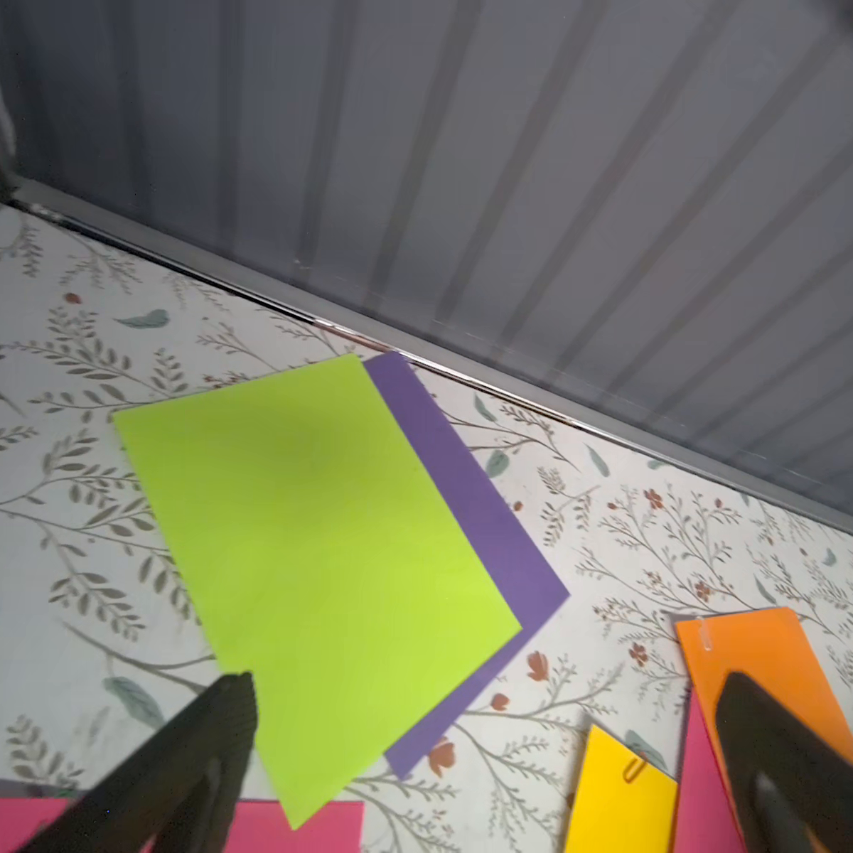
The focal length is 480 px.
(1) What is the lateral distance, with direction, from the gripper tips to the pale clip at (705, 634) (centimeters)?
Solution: right: 17.0
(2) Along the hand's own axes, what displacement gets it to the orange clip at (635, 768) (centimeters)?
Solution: right: 9.3, down: 21.3 and forward: 10.6
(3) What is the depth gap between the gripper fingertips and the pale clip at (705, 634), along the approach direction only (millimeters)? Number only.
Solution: 194
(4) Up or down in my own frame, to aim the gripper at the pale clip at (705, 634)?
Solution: down
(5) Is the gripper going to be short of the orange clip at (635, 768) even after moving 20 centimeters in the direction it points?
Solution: no
